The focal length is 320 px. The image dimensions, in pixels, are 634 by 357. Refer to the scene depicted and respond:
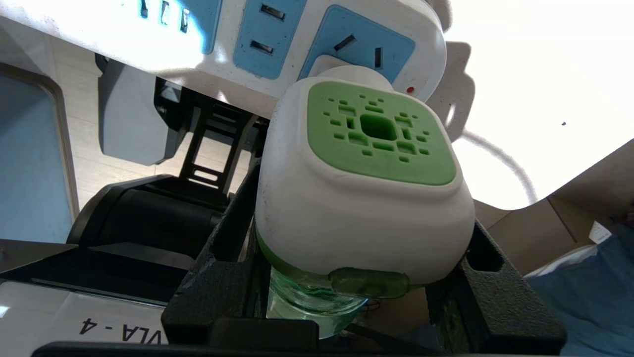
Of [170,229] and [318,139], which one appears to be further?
[170,229]

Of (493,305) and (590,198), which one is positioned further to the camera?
(590,198)

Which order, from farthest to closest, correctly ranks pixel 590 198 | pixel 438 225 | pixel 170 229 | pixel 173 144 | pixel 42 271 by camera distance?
1. pixel 590 198
2. pixel 173 144
3. pixel 170 229
4. pixel 42 271
5. pixel 438 225

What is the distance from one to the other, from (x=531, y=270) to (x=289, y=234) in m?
1.459

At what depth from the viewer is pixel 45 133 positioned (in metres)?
1.028

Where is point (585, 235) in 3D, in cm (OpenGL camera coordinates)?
(95.7, -20.2, -115.0)

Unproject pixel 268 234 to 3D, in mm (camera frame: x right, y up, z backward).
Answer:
(-12, -13, -78)

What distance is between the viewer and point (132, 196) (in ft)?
1.242

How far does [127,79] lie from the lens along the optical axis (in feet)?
2.374

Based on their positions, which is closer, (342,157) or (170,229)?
(342,157)

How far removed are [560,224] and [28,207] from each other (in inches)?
73.28

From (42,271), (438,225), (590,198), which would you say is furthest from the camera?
(590,198)

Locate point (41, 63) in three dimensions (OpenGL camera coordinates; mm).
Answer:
(-860, 358, -985)

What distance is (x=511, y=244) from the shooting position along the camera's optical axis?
54.19 inches

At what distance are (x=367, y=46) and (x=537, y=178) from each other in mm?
144

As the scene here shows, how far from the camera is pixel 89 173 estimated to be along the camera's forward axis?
1.312 meters

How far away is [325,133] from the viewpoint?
77 mm

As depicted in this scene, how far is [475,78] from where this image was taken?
0.156 m

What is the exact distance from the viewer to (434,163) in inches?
3.05

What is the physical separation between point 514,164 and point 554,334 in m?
0.150

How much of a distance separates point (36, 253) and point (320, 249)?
322mm

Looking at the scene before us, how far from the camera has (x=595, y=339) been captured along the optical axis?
96.0 centimetres

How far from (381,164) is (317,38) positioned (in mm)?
85
